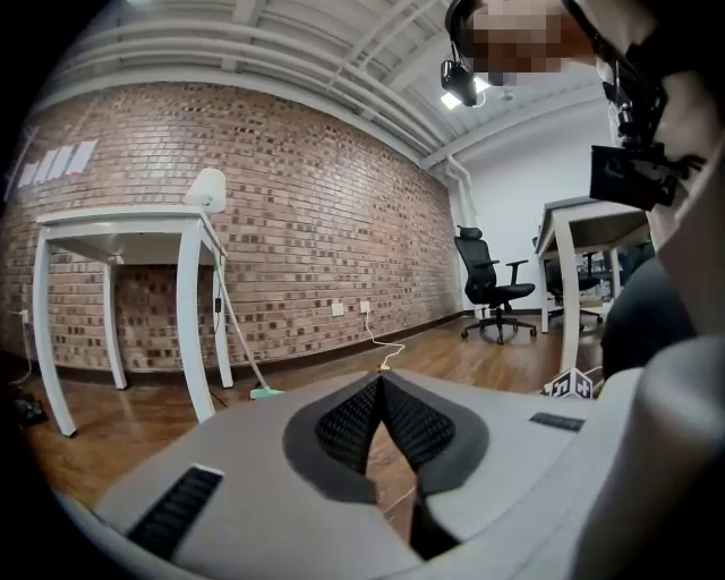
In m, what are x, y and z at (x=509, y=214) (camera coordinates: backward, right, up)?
(-1.851, 1.872, 0.982)

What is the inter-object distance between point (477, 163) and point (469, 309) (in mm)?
2327

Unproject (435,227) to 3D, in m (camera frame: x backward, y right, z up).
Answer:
(-2.198, 0.880, 0.820)

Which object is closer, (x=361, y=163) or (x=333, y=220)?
(x=333, y=220)

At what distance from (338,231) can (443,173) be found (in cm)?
217.4

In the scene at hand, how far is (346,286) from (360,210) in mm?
689

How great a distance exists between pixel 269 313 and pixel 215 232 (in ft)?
1.889

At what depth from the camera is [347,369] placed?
0.983 m

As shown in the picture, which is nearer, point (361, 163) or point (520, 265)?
point (361, 163)

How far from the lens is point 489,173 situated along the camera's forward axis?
6.447ft

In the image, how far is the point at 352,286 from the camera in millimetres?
1321

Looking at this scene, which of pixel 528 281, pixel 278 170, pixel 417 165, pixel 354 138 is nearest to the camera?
pixel 278 170

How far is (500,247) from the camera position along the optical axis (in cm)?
198.9

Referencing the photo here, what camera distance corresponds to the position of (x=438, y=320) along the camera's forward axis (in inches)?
79.73

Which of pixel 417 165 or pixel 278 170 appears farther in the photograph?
pixel 417 165

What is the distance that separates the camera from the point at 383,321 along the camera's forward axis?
148.3 centimetres

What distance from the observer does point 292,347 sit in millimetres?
1001

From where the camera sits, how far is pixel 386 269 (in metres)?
1.560

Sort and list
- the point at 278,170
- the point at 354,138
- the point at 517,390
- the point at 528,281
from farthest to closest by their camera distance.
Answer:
the point at 528,281
the point at 354,138
the point at 278,170
the point at 517,390

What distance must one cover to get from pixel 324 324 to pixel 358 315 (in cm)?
29.0

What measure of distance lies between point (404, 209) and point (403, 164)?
2.254 ft

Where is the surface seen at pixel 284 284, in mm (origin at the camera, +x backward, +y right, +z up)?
(-1010, -545, 12)

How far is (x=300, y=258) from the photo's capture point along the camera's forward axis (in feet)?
3.561
